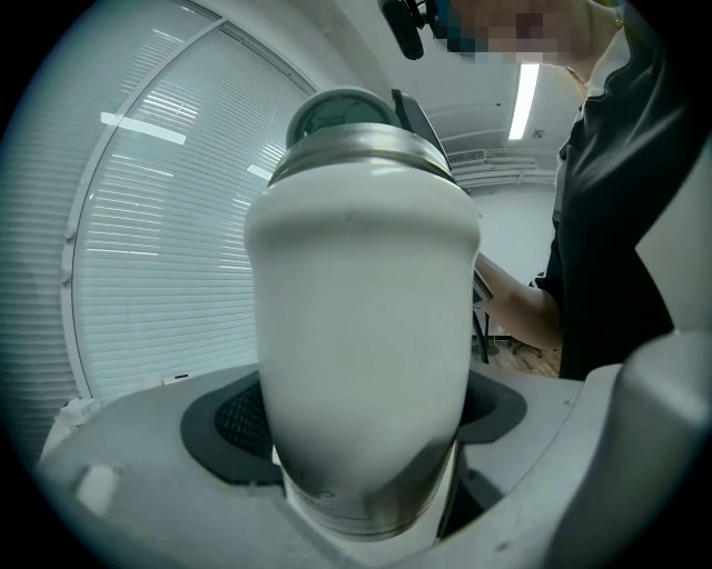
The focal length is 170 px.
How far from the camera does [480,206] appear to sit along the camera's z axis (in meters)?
2.378

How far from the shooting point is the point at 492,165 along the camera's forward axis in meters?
1.828

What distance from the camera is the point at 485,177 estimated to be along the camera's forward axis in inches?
77.77

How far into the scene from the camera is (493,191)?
2.270 m

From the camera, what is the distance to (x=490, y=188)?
2.294 m

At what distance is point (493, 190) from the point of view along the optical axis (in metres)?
2.271

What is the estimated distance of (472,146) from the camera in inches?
77.91
